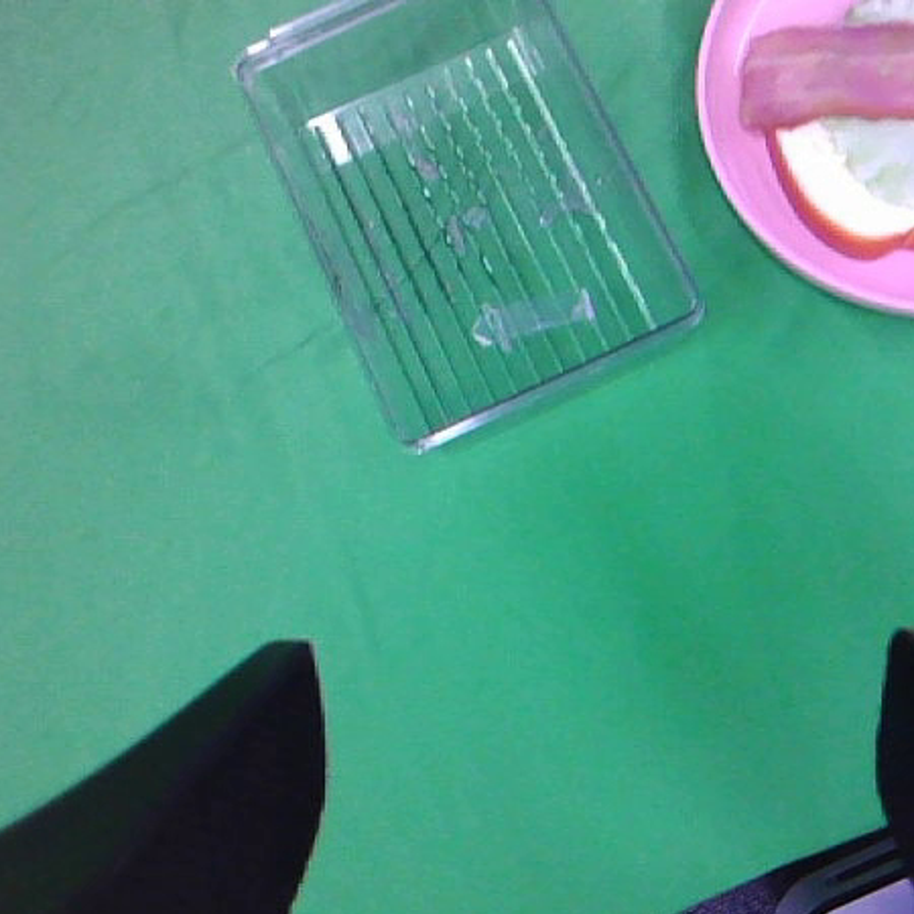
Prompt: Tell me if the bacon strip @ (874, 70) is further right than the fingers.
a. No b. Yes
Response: b

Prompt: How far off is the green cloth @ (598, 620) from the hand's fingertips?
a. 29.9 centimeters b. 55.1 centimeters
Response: a

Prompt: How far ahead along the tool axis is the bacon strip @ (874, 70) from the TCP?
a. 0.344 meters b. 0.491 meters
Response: a

